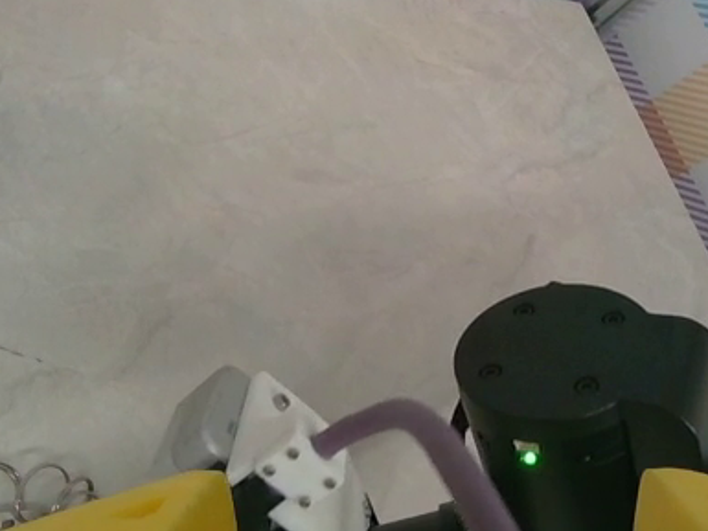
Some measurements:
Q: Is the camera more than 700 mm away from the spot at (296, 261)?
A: nope
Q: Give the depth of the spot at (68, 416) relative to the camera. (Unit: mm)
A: Its depth is about 314 mm.
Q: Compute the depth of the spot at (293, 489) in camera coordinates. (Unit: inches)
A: Estimated at 8.1 in.
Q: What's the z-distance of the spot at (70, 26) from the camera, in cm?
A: 39.2 cm or so.
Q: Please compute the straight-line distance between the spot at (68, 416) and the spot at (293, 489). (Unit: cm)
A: Roughly 14.7 cm.
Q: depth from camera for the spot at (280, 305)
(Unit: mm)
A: Looks like 389 mm.
